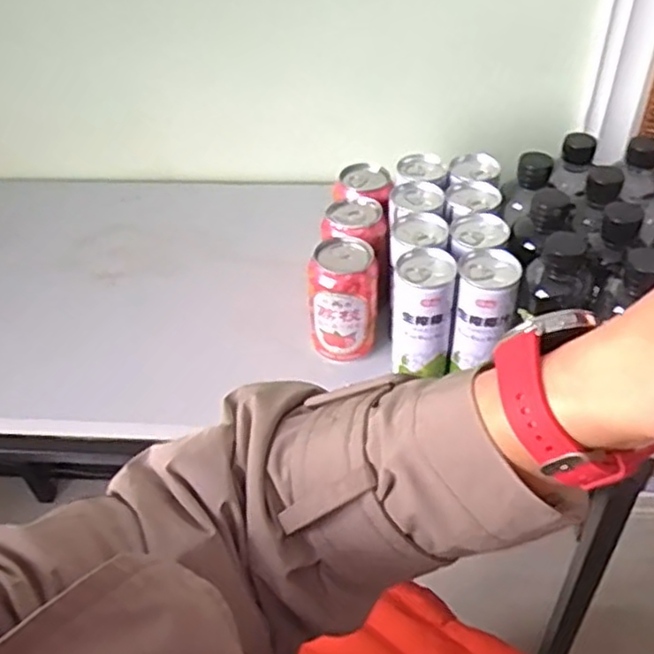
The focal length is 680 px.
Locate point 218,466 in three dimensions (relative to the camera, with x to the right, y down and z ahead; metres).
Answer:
(-0.050, 0.064, 0.319)

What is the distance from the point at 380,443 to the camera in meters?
0.281

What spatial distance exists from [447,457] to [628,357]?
7.9cm

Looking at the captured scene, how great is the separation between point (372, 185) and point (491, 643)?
0.480m

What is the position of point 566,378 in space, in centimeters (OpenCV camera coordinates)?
(8.1, 1.7, 22.9)

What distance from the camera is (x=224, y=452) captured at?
0.326 m

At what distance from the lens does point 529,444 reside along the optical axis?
0.236 m

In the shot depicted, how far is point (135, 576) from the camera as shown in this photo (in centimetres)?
23.3

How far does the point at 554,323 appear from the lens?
25.0cm

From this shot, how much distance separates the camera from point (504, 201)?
0.641 meters

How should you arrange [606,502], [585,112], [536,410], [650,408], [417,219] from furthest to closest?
[585,112] → [606,502] → [417,219] → [536,410] → [650,408]

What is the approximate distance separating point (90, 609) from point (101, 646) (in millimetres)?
12

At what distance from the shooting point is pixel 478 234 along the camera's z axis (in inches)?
24.10

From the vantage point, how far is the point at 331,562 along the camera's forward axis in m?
0.309

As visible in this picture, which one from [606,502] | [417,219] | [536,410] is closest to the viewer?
[536,410]

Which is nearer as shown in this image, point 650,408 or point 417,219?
point 650,408

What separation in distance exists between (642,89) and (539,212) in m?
0.341

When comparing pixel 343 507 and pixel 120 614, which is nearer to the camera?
pixel 120 614

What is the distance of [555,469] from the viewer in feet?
0.771

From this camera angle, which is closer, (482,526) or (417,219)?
(482,526)

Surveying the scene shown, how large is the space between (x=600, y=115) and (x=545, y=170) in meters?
0.261

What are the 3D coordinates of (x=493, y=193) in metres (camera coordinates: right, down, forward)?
(0.162, -0.130, 0.651)

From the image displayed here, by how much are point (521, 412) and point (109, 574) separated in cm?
14.8
